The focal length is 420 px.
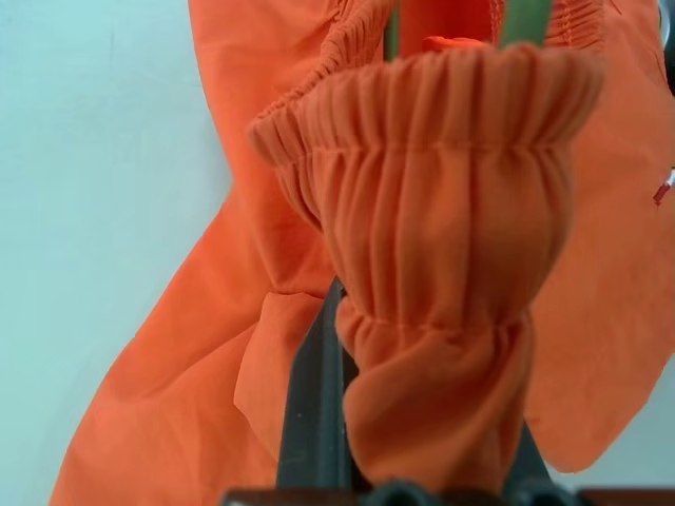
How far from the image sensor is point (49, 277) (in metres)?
0.200

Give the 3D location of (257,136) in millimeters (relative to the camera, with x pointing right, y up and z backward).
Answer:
(-15, 23, -80)

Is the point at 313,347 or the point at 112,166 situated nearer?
the point at 313,347

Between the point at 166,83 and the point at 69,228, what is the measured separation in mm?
89

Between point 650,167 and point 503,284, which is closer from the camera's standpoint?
point 503,284

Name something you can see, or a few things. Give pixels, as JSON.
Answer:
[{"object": "waistband", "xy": [443, 265]}]

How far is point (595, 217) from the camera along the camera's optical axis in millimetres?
155

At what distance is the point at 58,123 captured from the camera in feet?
0.705

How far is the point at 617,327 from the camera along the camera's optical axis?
159 millimetres

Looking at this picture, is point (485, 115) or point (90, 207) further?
point (90, 207)

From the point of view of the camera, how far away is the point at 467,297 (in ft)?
0.218

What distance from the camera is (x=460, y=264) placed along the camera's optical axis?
65 mm

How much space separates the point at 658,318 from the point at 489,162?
0.147 meters

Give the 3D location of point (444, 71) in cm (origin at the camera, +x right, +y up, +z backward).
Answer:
(1.6, 2.7, -6.1)

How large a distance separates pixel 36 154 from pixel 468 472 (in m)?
0.246

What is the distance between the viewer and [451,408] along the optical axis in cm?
6.6

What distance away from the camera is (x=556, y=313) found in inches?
6.12
